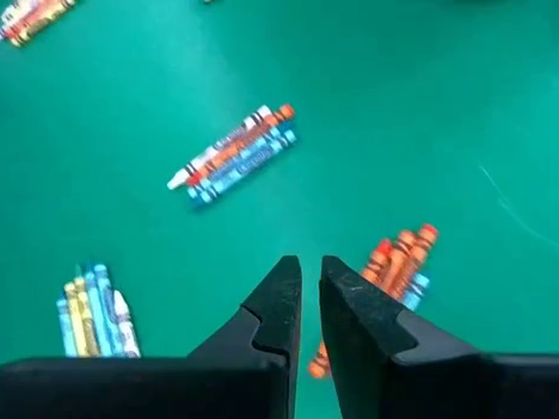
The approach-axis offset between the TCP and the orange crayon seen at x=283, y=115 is one hundred eighty-three millimetres.
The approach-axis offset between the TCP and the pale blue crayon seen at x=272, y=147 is one hundred sixty-eight millimetres.
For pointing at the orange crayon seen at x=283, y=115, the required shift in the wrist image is up.
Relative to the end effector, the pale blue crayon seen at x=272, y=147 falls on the left.
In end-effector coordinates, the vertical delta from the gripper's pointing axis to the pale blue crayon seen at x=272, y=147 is three millimetres up.
